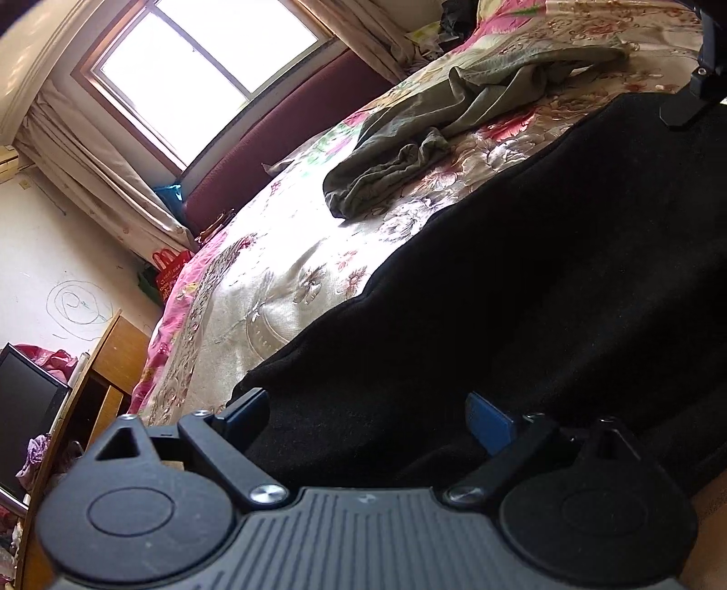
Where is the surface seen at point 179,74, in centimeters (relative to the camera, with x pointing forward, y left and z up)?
(157.5, 124.5, 162.4)

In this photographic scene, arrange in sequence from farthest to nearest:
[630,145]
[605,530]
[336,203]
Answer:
[336,203], [630,145], [605,530]

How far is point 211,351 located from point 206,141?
2106mm

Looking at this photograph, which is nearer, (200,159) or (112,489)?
(112,489)

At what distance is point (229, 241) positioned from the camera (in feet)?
3.082

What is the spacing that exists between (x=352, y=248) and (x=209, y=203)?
1.937 metres

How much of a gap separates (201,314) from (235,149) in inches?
63.40

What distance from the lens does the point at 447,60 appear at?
32.86 inches

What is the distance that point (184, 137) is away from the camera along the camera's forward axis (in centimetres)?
181.9

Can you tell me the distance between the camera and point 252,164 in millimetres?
1829

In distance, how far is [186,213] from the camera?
1.909 metres

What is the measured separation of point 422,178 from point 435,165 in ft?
0.084

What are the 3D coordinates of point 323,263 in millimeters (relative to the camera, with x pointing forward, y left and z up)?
(366, 46, 59)

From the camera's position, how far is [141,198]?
1727 millimetres

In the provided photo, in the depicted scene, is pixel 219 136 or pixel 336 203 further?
pixel 219 136

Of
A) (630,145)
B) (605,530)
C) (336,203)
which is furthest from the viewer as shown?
(336,203)

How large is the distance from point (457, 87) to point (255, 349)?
1.477ft

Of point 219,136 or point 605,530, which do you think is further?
point 219,136

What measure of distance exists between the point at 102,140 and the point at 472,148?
8.001ft

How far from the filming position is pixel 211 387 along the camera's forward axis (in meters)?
0.344

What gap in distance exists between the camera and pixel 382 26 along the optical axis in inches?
58.37

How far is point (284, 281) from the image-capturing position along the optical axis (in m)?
0.393

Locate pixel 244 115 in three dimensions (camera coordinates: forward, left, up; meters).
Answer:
(1.775, 0.767, 1.281)
